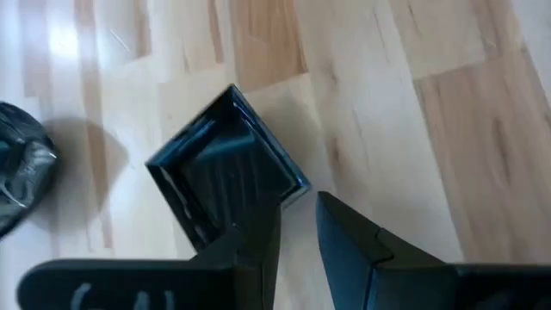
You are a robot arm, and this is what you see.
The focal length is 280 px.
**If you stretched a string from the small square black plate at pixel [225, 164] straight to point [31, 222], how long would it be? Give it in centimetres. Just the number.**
15.7

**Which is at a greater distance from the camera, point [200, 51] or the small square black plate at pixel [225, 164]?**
point [200, 51]

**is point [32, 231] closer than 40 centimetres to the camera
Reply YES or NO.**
YES

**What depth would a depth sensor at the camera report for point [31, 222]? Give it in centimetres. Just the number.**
18.9

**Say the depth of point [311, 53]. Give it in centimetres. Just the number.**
13.9

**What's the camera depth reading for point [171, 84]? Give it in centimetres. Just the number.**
16.4

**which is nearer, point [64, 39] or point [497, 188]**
point [497, 188]

